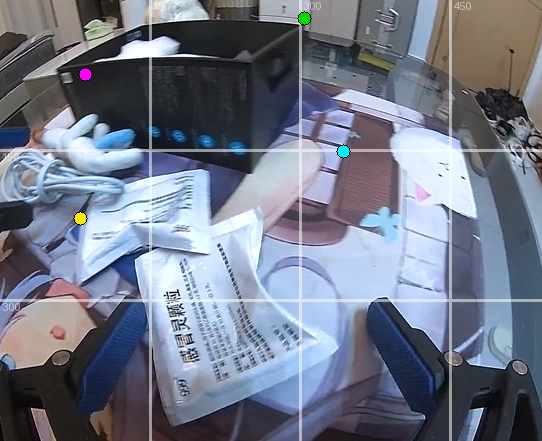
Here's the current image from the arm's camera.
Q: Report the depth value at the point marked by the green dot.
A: 1421 millimetres
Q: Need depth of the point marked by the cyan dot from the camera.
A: 195 millimetres
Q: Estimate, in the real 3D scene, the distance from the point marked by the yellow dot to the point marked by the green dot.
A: 1860 millimetres
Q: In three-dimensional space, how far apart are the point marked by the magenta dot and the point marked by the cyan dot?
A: 202 millimetres
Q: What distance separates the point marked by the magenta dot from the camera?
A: 145 millimetres
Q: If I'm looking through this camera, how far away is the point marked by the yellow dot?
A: 147 millimetres
